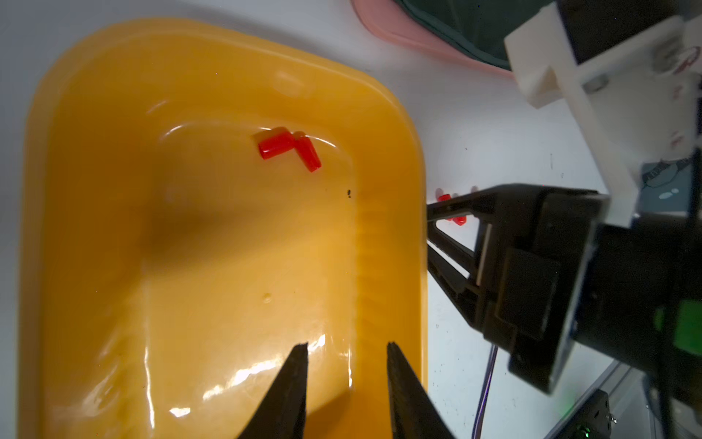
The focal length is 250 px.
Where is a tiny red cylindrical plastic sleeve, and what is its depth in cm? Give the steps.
Location: (276, 145)
Opposite edges: (259, 152), (294, 138)
Span in pixels = √((294 − 259)² + (152 − 138)²) = 38 px
True span ≈ 2.5 cm
Depth = focal length × true span / span in pixels = 250 × 2.5 / 38 = 16.4 cm
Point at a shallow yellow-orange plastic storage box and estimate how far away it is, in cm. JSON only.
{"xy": [201, 256], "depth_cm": 14.8}
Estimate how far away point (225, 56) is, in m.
0.108
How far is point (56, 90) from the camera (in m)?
0.079
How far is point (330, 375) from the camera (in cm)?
18.4
